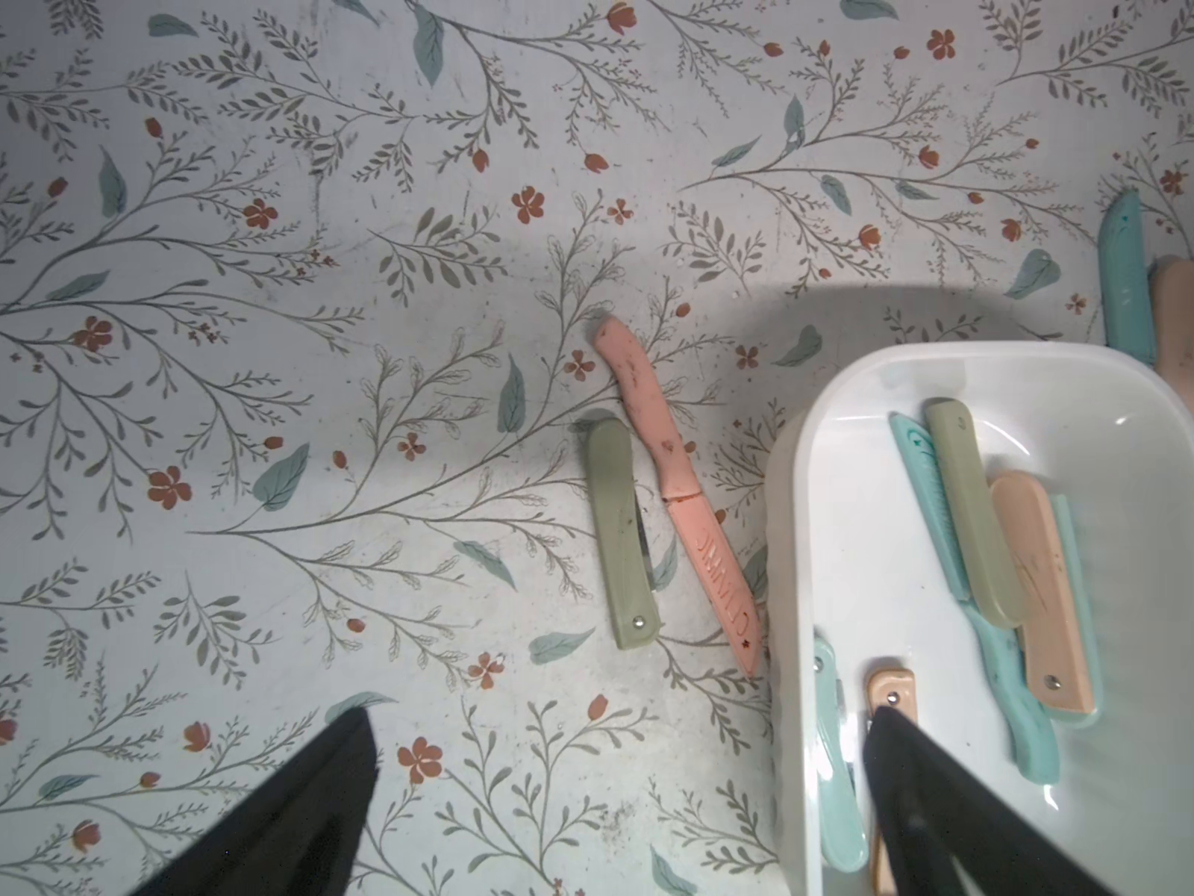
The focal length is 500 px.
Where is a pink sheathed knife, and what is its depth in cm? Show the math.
Location: (710, 552)
Edge pixels: (606, 318), (758, 657)
Size in pixels = √((758 − 606)² + (657 − 318)²) = 372 px
Actual size ≈ 16.6 cm
Distance = focal length × actual size ÷ size in pixels = 500 × 16.6 ÷ 372 = 22.3 cm
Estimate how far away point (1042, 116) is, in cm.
27.1
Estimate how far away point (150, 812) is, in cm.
22.0
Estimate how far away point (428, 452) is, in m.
0.239
